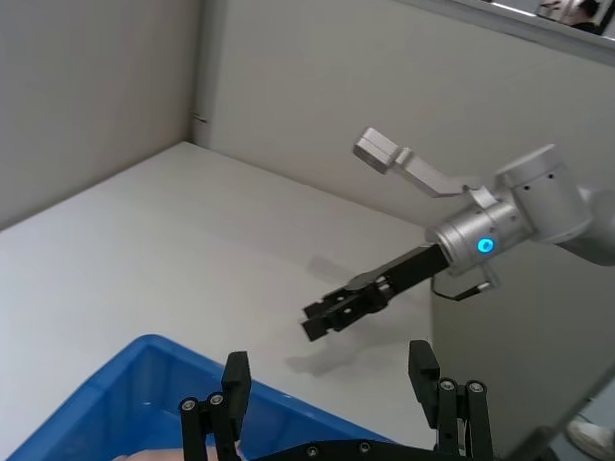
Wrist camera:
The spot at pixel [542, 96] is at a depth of 59.3 cm.
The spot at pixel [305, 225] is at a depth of 60.9 cm.
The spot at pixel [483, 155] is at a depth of 64.9 cm.
